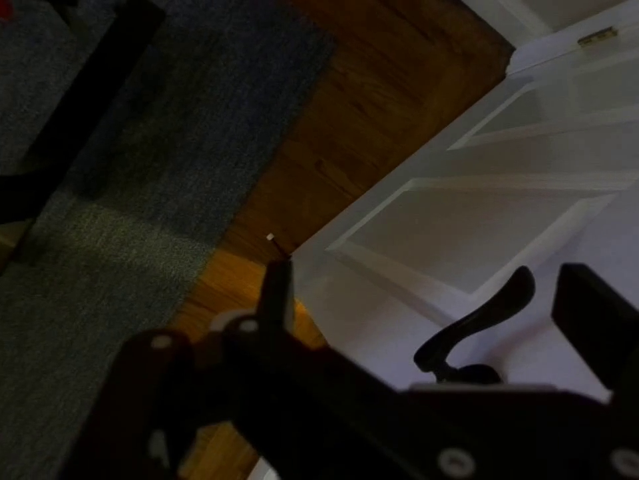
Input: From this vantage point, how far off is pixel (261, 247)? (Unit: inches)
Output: Approximately 49.7 in.
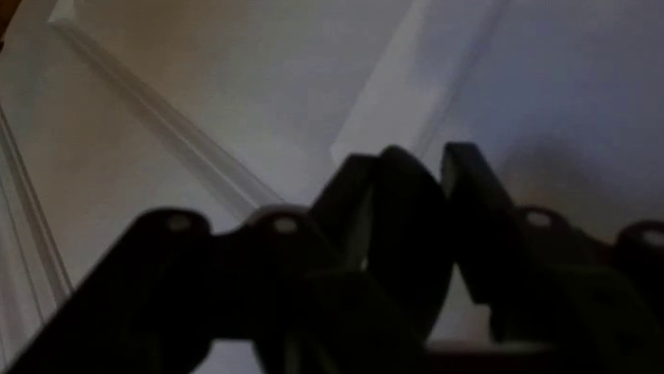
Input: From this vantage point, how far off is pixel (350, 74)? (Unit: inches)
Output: Approximately 11.4 in.
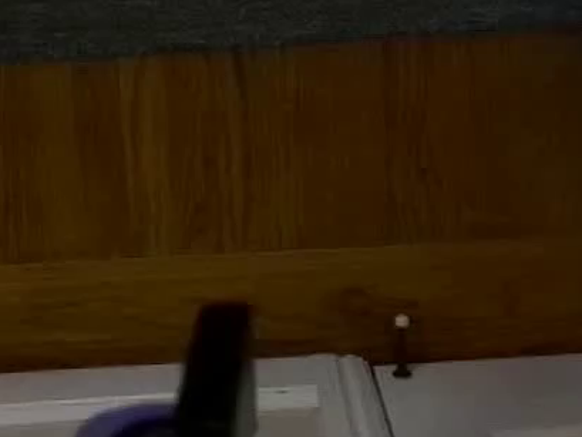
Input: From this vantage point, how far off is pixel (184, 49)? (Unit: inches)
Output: Approximately 48.6 in.
